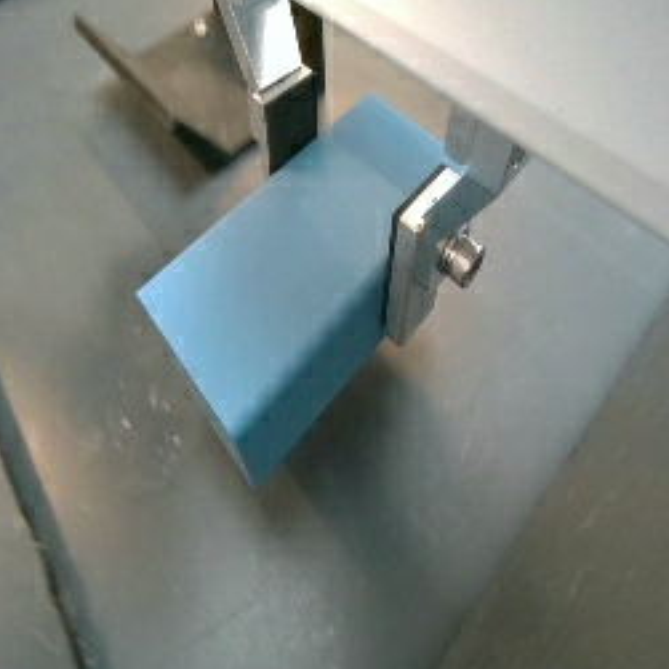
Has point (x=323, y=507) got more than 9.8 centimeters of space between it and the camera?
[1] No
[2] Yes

2

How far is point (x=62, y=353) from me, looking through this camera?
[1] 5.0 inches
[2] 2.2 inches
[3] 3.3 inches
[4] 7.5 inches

4

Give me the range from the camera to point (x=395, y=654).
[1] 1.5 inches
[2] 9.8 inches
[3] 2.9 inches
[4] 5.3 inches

4

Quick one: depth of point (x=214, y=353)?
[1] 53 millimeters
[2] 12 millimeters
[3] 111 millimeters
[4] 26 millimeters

3

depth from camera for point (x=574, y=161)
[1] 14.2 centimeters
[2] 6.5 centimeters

2

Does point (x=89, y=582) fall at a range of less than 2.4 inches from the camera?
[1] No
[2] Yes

1

